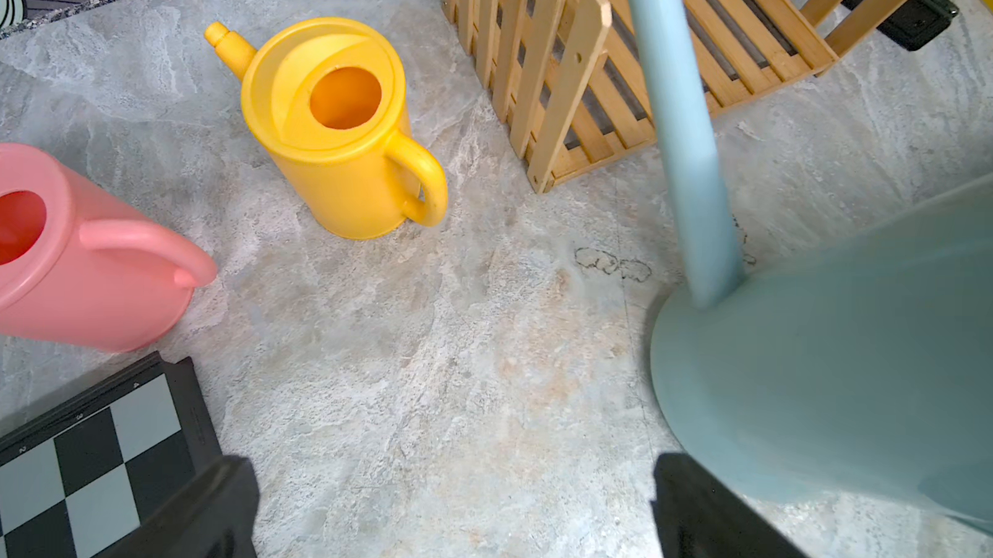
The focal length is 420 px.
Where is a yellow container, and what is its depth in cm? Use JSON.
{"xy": [325, 75], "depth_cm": 24.1}
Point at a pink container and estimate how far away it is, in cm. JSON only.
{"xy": [4, 248], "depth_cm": 22.9}
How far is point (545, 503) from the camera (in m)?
0.272
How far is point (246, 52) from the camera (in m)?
0.277
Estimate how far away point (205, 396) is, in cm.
29.4
